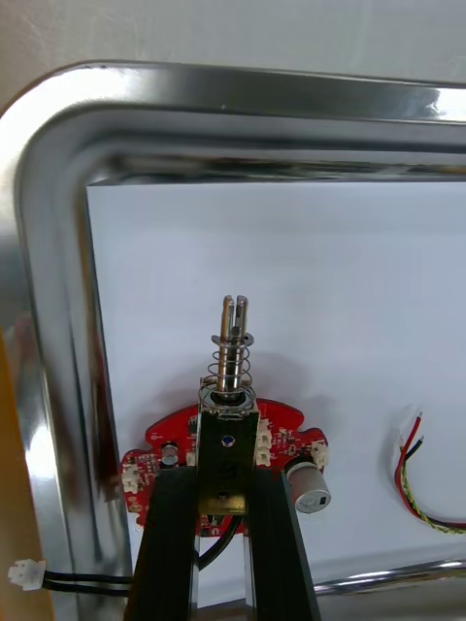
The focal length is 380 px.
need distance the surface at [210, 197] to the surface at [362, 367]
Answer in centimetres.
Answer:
10.1 centimetres
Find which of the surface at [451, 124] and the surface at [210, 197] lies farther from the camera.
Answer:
The surface at [210, 197]
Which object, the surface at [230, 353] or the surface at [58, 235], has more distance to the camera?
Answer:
The surface at [58, 235]
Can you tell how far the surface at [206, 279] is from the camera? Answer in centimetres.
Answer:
14.8 centimetres
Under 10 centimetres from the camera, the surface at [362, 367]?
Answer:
No
